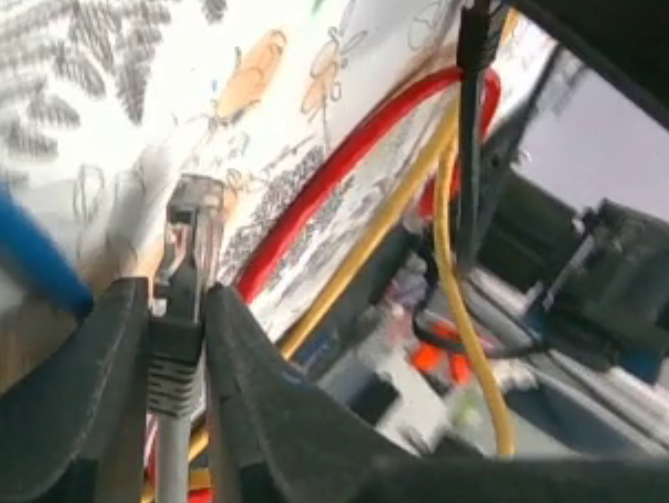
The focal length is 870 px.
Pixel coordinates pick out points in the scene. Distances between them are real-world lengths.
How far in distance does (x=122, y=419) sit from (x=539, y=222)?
460mm

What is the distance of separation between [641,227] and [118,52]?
0.454m

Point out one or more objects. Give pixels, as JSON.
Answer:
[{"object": "clear plug", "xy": [187, 238]}]

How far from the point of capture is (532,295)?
536 millimetres

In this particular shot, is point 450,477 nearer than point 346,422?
Yes

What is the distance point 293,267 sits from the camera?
0.274 m

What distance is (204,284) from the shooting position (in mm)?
139

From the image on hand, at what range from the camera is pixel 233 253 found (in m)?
0.207

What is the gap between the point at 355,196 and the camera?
29.1 cm

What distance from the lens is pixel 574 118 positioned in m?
0.815

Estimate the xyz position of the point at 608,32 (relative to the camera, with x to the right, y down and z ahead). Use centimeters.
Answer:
(5.1, -4.1, 17.1)

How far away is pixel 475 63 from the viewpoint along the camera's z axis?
0.259 m

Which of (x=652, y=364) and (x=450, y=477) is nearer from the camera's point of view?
(x=450, y=477)

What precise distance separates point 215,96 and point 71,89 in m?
0.041

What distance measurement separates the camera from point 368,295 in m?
0.469

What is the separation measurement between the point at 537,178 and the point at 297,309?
0.564 metres

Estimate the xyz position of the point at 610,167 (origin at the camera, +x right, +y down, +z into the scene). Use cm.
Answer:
(23.9, -7.6, 81.3)

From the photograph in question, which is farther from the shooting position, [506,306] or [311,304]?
[506,306]
